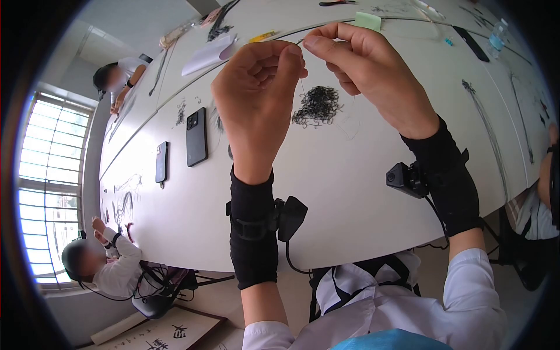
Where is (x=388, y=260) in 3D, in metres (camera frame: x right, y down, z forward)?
(0.266, 0.211, 0.409)

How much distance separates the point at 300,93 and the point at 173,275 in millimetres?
1072

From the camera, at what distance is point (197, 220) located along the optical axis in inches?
16.92

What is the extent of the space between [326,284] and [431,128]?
480 mm

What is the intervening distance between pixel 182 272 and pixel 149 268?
0.208 metres

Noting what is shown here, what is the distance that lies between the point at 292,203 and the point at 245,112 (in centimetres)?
12.9

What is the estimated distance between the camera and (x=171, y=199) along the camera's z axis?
0.455 metres

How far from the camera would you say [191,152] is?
0.428 meters

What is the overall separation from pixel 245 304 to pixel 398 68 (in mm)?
357

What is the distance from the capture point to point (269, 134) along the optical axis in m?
0.144

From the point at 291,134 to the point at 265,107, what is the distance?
0.739ft

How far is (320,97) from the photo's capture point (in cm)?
34.2

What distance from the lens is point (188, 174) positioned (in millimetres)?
434

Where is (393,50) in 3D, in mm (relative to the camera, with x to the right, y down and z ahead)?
(89, -117, 104)

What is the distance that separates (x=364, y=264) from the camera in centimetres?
42.1

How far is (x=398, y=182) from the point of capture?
7.50 inches

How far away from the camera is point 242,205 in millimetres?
200

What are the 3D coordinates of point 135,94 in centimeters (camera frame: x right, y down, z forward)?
(-96.2, -55.6, 67.1)
